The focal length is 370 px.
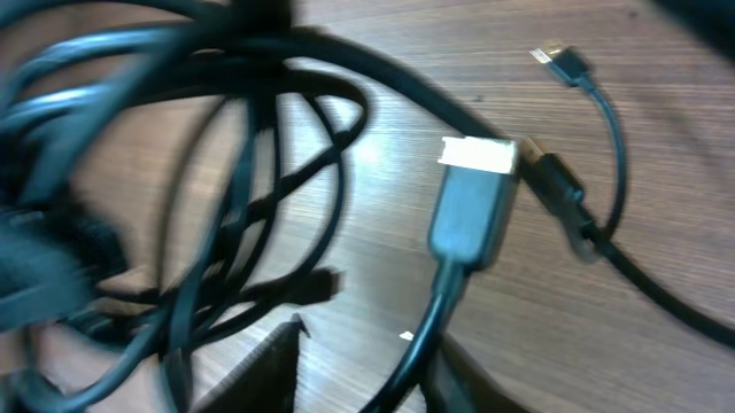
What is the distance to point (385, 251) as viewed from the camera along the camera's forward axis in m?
0.35

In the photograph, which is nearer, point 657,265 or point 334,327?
point 657,265

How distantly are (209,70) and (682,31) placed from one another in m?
0.30

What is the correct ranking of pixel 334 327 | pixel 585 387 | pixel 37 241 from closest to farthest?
pixel 37 241, pixel 585 387, pixel 334 327

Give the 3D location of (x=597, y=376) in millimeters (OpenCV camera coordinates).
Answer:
(167, 122, 263)

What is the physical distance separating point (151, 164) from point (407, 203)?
40.8 centimetres

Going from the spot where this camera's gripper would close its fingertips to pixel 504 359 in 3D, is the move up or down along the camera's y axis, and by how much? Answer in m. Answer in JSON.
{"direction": "down", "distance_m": 0.088}

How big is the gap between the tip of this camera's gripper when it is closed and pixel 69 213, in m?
0.08

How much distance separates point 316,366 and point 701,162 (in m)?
0.36

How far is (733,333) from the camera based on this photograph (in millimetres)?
229

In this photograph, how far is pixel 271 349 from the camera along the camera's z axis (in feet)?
0.25

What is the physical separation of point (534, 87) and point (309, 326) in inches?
12.11

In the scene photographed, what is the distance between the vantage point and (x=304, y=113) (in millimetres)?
401

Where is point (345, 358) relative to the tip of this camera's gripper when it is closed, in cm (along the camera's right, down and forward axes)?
(-1.8, 11.7, 27.4)

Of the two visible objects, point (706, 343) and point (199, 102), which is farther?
point (199, 102)

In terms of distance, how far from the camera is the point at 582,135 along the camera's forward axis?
27.1 centimetres

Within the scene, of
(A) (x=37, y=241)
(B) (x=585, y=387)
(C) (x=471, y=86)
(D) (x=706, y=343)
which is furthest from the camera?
(C) (x=471, y=86)

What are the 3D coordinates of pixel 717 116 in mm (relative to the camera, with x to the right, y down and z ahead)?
(224, -57, 234)

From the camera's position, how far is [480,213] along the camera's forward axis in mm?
96

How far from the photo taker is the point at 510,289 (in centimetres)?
29.4

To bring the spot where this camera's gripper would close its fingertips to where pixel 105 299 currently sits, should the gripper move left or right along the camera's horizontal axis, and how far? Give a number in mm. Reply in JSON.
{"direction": "left", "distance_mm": 71}

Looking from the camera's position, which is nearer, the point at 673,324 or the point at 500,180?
the point at 500,180

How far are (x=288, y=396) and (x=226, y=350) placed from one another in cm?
42.3

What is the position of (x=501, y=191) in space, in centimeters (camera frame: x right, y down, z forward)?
(3.5, -0.4, 9.5)

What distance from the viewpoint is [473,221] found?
3.78 inches

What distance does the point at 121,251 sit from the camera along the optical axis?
10.3 cm

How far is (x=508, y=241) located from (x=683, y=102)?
5.74 inches
